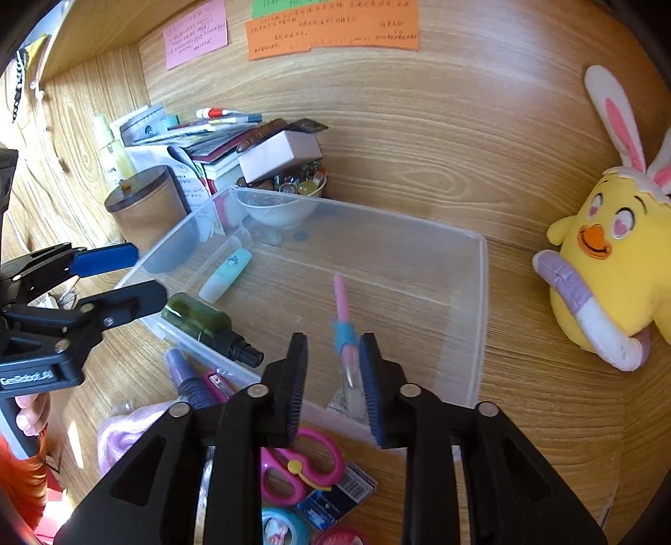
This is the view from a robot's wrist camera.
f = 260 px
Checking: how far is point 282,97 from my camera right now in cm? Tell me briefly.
Estimated at 26.5cm.
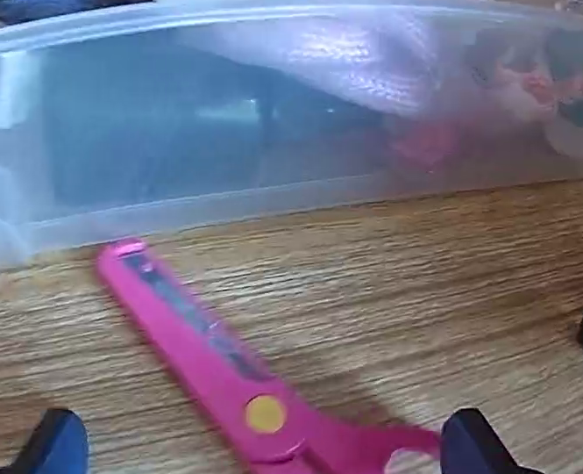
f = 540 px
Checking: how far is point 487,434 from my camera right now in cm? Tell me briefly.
Estimated at 9.5cm.
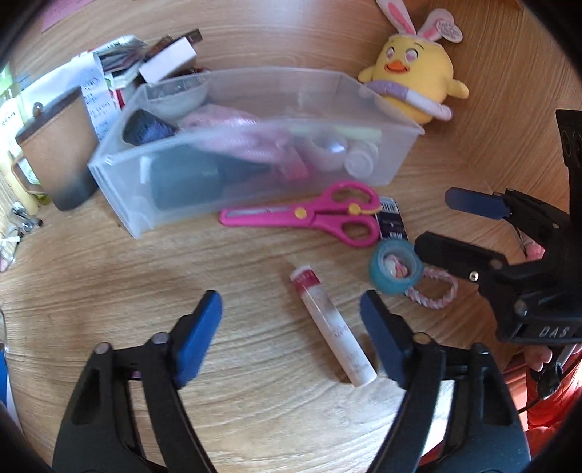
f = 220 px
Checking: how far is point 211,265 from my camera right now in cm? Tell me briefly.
Estimated at 14.8cm.
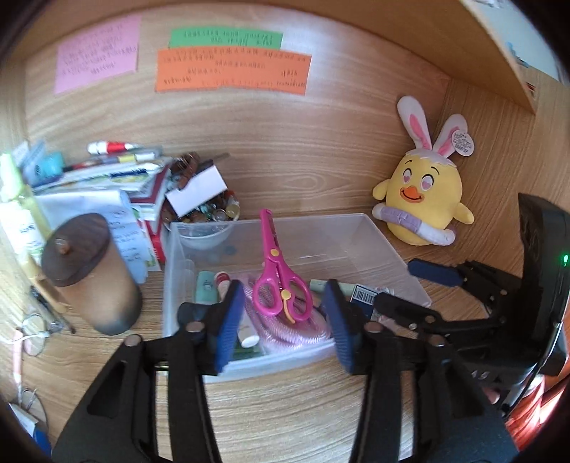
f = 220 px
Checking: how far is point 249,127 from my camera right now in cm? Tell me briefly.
Estimated at 28.8cm.
